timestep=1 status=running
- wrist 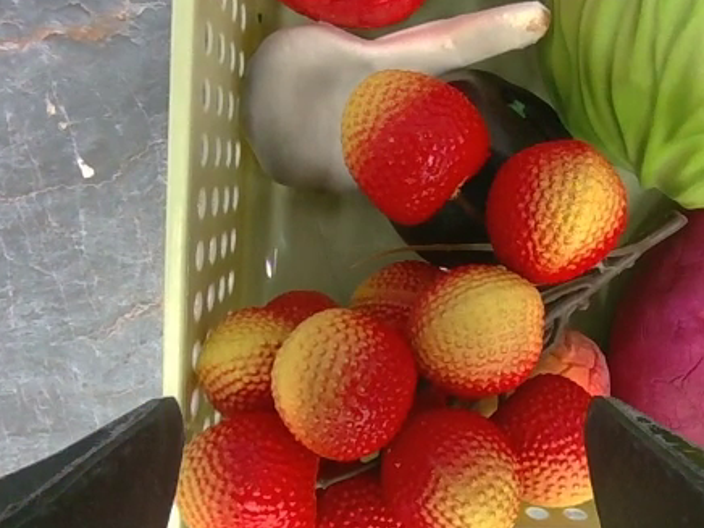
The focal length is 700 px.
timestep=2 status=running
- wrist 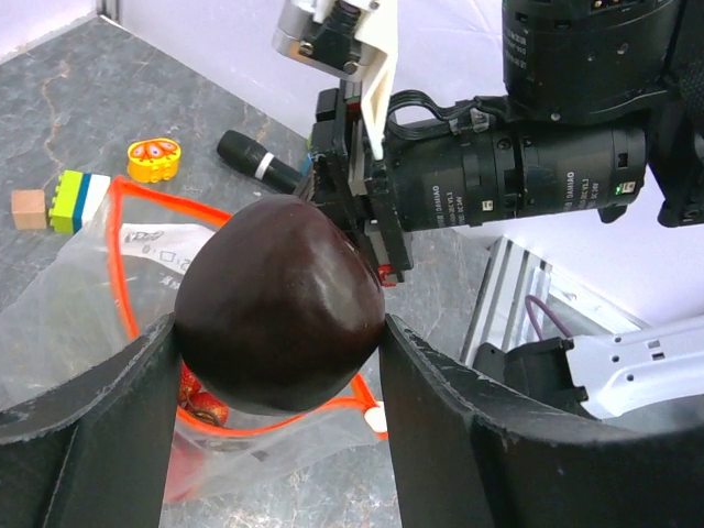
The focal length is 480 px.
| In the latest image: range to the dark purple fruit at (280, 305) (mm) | 120 |
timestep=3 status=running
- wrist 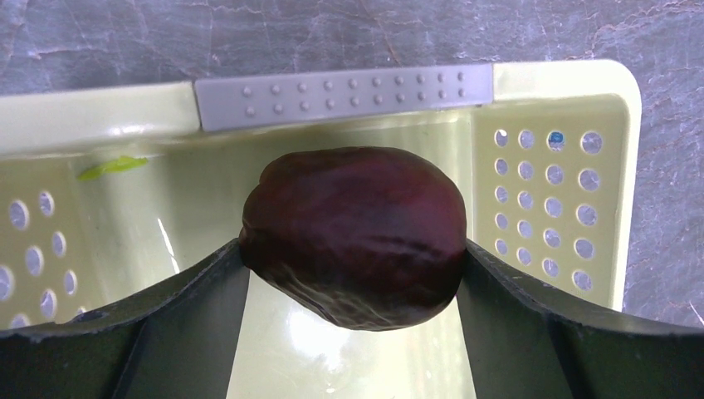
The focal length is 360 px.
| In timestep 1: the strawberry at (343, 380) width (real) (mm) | 36 |
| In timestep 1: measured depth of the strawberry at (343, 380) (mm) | 167 |
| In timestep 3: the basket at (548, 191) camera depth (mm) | 160 |
